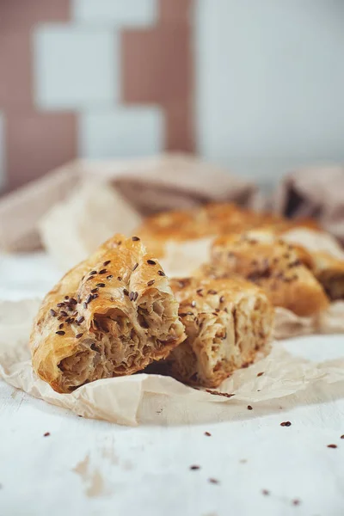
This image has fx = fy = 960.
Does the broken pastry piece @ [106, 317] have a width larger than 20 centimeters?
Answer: No
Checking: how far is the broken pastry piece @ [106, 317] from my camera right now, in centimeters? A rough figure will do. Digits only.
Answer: 50
